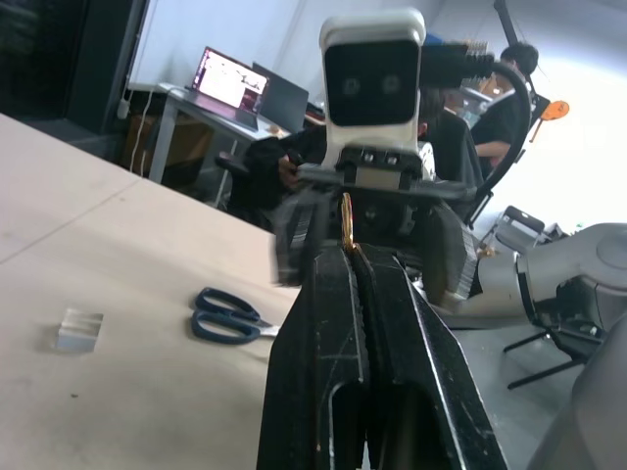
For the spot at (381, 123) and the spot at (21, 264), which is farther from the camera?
the spot at (21, 264)

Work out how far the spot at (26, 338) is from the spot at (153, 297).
12.1cm

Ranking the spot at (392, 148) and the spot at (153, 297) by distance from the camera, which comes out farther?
the spot at (153, 297)

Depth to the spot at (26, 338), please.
30.3cm

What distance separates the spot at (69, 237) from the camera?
43.0cm

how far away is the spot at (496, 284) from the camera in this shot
33.7cm

